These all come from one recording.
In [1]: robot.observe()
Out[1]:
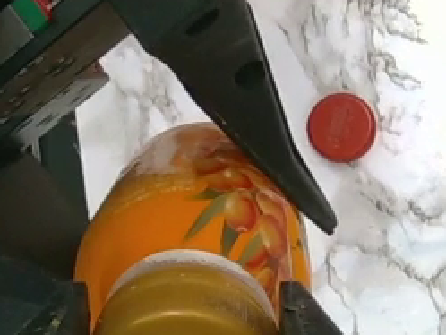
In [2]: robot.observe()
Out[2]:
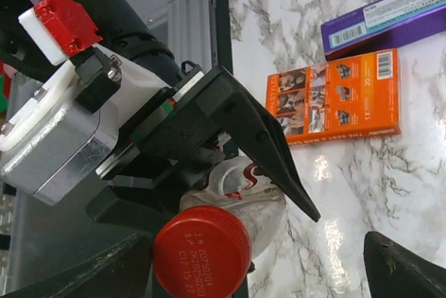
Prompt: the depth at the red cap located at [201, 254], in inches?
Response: 6

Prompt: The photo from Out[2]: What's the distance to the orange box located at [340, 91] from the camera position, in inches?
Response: 18

